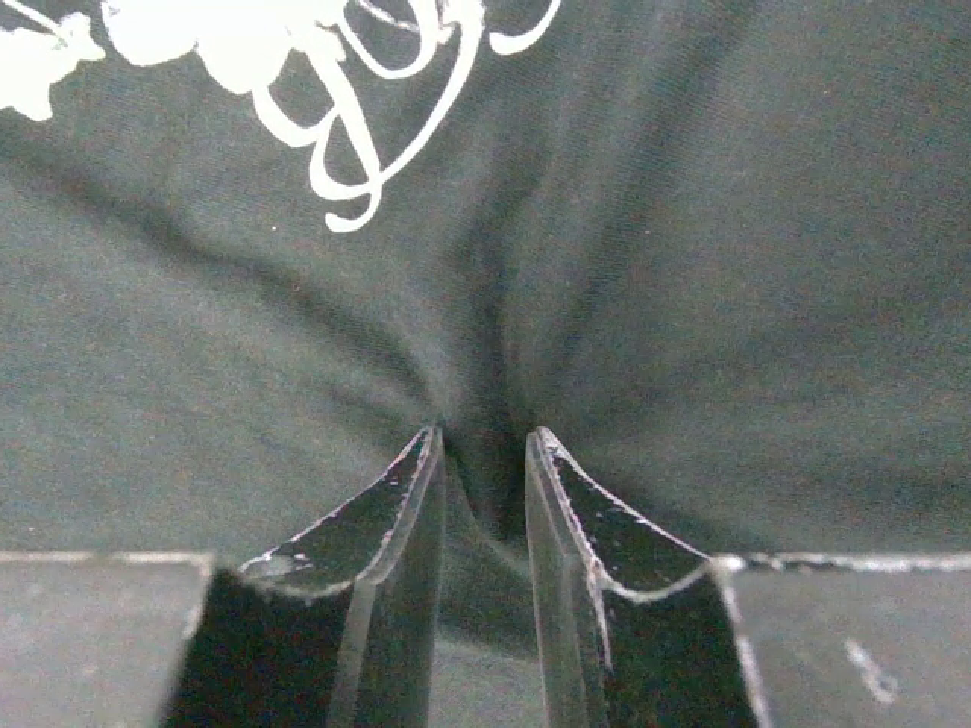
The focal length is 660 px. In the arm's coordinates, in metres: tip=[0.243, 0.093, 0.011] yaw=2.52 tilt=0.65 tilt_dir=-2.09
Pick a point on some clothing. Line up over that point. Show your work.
Clothing: at (742, 249)
Going straight down, the gripper lands at: (485, 438)
Offset right in the picture: about 0.054 m
Offset up in the picture: about 0.043 m
Picture right, in the arm's axes = (cos(yaw), sin(yaw)) = (cos(2.52), sin(2.52)) = (-0.813, 0.582)
Picture up, in the arm's axes = (-sin(yaw), cos(yaw)) = (-0.582, -0.813)
Move = offset right * picture right + offset up * picture up = 0.054 * (-0.813, 0.582) + 0.043 * (-0.582, -0.813) = (-0.069, -0.004) m
Goal = tip + move = (0.243, 0.093) + (-0.069, -0.004) = (0.174, 0.089) m
Length of the move = sqrt((-0.069)^2 + (-0.004)^2) = 0.069 m
Already lined up (within 0.02 m)? 0.069 >= 0.02, so no
